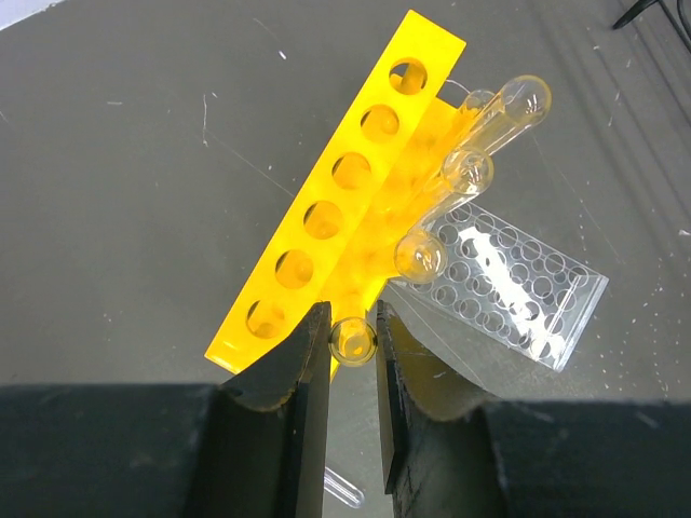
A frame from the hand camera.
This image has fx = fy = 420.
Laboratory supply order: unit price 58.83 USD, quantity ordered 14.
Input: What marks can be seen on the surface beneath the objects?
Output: The dark grey surface bears thin pale scratches and scattered white specks.
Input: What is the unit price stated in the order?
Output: 58.83 USD
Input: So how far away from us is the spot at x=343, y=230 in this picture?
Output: 236 mm
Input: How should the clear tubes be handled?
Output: They should be gripped gently and kept steady, as they may be fragile.
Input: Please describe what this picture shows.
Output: A dark two-jawed gripper is positioned around a clear tube beside a yellow rack, with other clear tubes and a transparent plate with rows of circles on a scratched dark grey surface.
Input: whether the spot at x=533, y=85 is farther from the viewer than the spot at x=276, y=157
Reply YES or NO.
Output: NO
